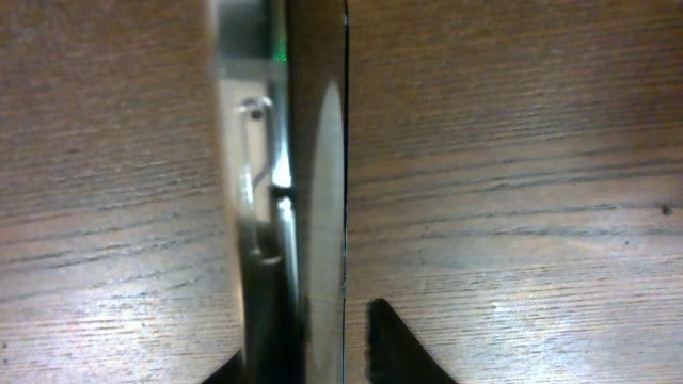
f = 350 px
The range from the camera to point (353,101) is 99 millimetres.
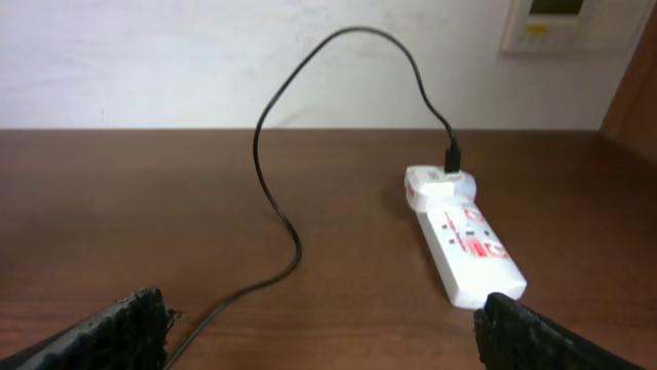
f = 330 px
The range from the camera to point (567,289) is 301 millimetres.
